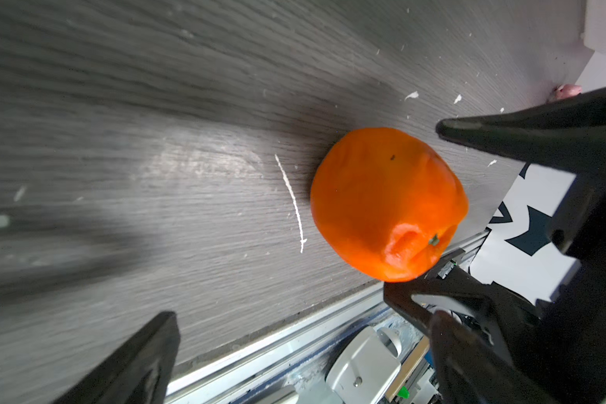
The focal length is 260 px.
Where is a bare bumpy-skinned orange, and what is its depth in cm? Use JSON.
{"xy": [389, 203], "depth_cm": 10.9}
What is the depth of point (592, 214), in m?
0.114
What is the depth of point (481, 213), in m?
0.514
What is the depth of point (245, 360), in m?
0.196
